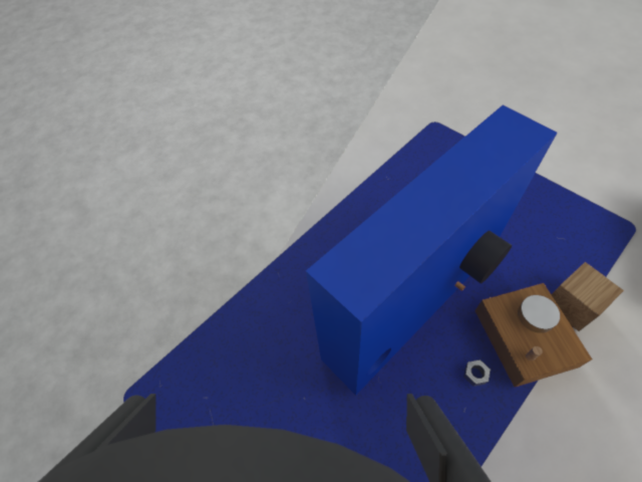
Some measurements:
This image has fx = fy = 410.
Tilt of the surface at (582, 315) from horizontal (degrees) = 90 deg
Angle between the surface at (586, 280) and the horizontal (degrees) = 0 deg
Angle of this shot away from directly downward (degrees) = 33 deg
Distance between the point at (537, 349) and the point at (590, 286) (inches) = 3 inches
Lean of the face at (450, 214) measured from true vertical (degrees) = 90 deg
